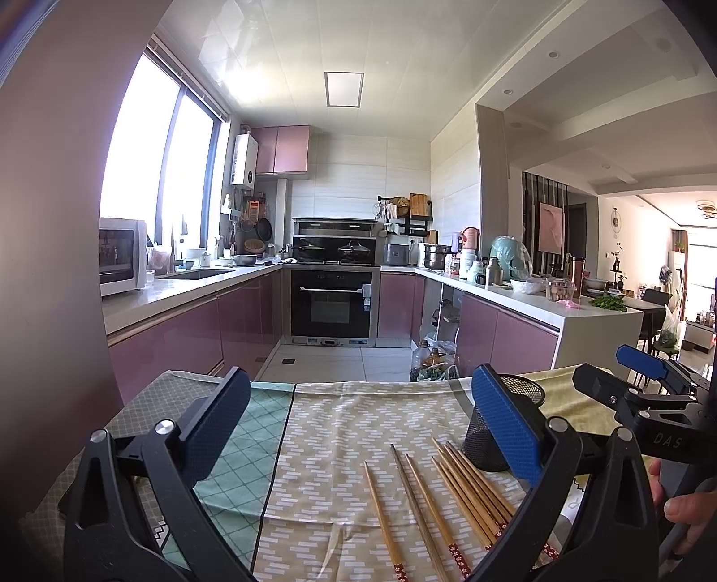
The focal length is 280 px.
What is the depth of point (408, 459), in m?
0.283
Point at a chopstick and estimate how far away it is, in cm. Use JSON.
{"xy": [412, 500], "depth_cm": 21.4}
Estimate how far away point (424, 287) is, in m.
2.312
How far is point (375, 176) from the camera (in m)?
2.905
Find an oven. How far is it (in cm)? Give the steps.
Location: (330, 301)
Edge pixels: (284, 303), (377, 307)
Span in pixels = sqrt((377 - 284)**2 + (307 - 303)**2) = 93 px
Actual span ~ 86.2 cm
Distance = focal length * actual span / span in pixels = 280 * 86.2 / 93 = 259.5 cm
